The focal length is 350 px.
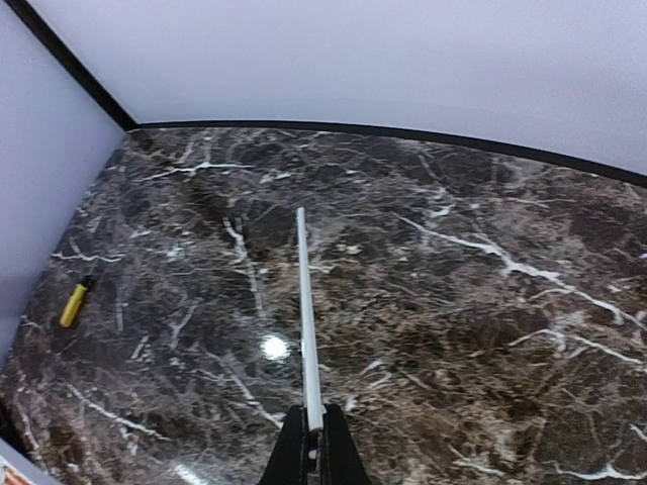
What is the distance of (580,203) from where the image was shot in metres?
0.307

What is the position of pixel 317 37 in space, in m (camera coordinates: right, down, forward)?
(0.005, -0.254, 0.378)

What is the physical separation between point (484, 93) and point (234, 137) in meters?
0.391

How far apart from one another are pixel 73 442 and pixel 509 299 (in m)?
0.613

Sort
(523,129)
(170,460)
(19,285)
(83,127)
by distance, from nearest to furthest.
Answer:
(170,460) → (523,129) → (19,285) → (83,127)

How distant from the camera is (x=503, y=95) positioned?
33.3 centimetres

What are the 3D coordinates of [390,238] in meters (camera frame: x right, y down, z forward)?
(0.083, -0.005, 0.370)

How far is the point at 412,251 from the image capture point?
0.355m

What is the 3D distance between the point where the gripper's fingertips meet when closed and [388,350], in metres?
0.239

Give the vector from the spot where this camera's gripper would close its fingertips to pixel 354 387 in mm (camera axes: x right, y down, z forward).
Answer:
(38, 85, 216)

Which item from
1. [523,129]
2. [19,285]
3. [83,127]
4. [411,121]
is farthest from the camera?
[83,127]

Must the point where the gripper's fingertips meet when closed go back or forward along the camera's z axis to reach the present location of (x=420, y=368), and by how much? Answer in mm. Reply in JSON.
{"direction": "forward", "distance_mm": 204}

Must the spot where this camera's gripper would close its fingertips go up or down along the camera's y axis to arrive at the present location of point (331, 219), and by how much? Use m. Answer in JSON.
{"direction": "up", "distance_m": 0.080}

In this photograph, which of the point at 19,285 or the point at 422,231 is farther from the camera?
the point at 19,285

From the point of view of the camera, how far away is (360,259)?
1.221ft

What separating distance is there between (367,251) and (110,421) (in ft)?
1.349

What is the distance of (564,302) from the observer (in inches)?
10.73

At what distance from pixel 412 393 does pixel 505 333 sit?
103mm

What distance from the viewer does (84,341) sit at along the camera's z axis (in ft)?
1.515

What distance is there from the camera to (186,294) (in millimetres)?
430

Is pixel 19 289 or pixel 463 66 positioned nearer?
pixel 463 66

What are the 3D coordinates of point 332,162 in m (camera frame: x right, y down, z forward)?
(0.024, -0.107, 0.451)

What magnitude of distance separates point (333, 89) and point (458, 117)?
17.5 centimetres

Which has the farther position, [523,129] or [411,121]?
[411,121]

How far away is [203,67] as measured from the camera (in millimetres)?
502

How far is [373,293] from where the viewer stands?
0.348m

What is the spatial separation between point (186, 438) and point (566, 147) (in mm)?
574
